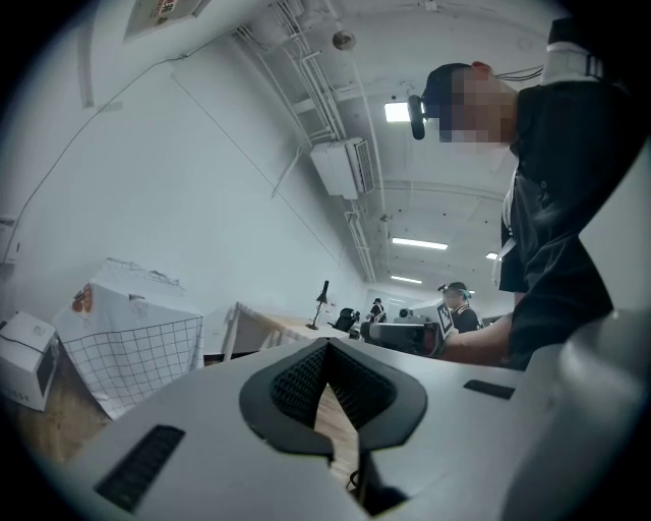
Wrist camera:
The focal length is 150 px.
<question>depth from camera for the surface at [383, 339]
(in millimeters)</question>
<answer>Around 210 mm</answer>
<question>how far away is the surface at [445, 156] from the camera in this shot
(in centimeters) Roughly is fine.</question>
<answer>Around 171 cm</answer>
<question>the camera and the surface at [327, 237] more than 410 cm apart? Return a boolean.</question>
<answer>False</answer>
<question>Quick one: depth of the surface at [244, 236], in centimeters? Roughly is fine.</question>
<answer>Around 156 cm</answer>
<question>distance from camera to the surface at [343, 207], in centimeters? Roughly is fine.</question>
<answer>Around 364 cm</answer>
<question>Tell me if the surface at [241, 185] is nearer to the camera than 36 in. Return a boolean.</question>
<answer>False</answer>
